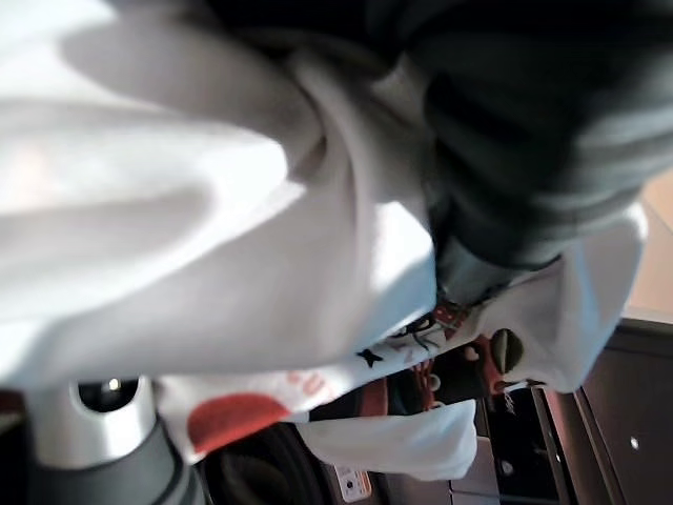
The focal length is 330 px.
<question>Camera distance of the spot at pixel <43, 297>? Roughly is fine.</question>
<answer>6 centimeters.</answer>
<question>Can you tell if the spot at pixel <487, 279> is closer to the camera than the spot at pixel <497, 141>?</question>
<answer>No.</answer>
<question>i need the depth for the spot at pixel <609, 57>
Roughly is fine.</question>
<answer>5 centimeters.</answer>
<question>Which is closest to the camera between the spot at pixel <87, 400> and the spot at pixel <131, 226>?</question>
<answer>The spot at pixel <131, 226>.</answer>
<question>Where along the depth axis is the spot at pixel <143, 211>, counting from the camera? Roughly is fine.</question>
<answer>7 centimeters.</answer>
